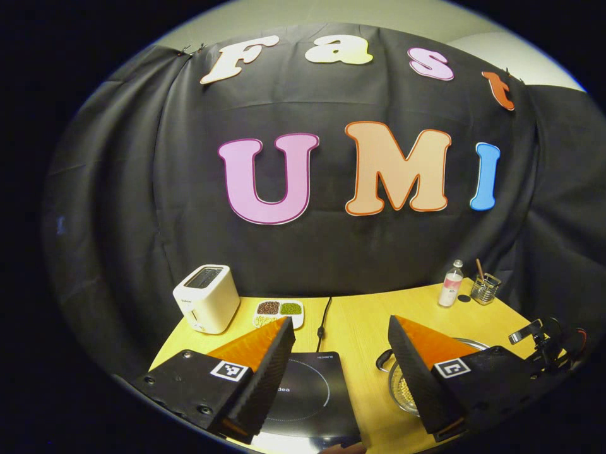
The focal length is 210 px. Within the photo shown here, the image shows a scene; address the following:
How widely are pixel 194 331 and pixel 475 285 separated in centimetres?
94.1

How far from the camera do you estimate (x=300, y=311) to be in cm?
55.9

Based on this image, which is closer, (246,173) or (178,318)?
(246,173)

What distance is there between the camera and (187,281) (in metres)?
0.496

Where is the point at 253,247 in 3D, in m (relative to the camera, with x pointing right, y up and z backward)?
(-0.158, -0.072, -0.622)

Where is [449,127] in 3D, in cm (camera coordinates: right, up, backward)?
(45.2, 38.4, -45.1)

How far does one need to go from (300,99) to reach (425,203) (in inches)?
20.52

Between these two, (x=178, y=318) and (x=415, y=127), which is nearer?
(x=415, y=127)

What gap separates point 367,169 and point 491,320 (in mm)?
658

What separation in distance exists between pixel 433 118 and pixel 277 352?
0.726m

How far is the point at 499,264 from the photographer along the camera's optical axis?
1.920 ft

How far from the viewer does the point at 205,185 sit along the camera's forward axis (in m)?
0.580

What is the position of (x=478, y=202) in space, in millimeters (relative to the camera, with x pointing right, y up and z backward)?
(611, 110, -511)

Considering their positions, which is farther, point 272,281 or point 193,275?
point 272,281

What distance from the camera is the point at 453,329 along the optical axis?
14.76 inches

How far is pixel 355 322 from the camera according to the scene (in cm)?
50.1

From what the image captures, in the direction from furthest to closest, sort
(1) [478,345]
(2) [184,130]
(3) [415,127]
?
(2) [184,130] → (3) [415,127] → (1) [478,345]

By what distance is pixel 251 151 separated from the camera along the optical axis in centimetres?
53.8

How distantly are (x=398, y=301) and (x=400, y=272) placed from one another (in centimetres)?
11.5

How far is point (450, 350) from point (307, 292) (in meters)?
0.619

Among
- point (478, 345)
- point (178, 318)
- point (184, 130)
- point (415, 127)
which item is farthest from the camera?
point (178, 318)

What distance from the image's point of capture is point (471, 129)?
0.438 metres

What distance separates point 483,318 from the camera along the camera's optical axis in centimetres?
36.6
